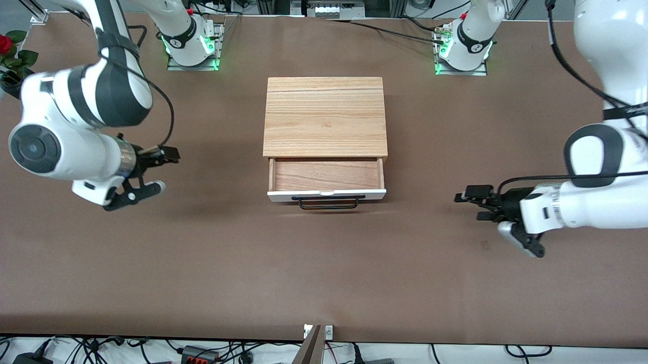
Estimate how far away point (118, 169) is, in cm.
60.2
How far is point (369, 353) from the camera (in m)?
0.956
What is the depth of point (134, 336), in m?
0.965
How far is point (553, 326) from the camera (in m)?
0.968
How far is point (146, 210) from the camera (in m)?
1.087
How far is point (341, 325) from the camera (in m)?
0.963
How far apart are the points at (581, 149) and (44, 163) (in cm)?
83.3
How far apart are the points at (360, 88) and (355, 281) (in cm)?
58.6
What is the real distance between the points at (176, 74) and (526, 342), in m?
1.475
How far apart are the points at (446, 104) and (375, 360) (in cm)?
89.0
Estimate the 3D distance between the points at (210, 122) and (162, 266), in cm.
51.7
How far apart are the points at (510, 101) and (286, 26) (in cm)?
90.3
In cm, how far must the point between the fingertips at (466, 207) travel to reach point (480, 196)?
10.9
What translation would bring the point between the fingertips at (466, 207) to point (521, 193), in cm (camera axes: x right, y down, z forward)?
4.9, -3.9, -14.1
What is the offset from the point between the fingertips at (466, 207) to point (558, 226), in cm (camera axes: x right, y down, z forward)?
8.1, 1.9, -20.1
